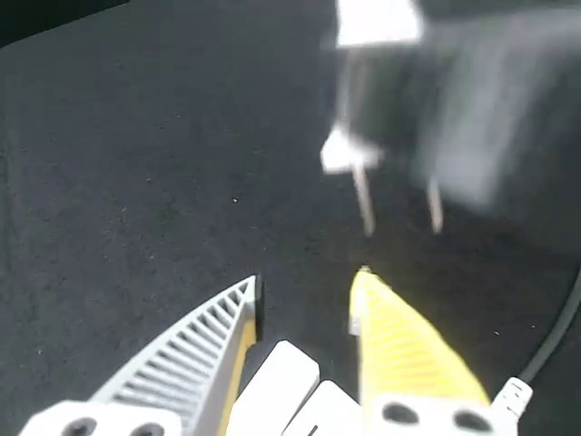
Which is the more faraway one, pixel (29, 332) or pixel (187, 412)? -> pixel (29, 332)
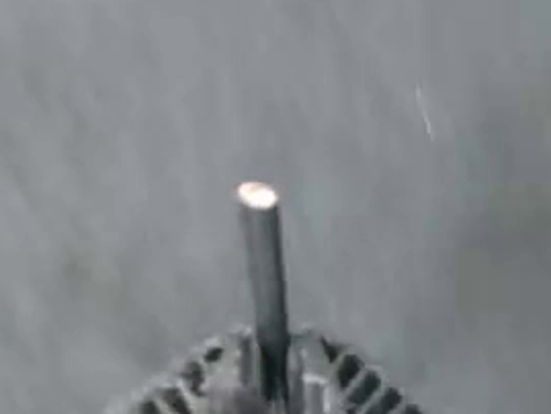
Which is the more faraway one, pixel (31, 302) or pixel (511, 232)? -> pixel (31, 302)
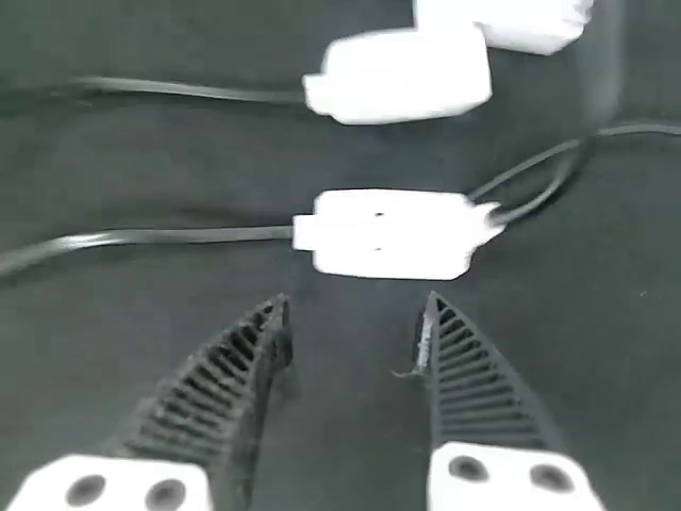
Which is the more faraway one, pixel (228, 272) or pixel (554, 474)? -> pixel (228, 272)
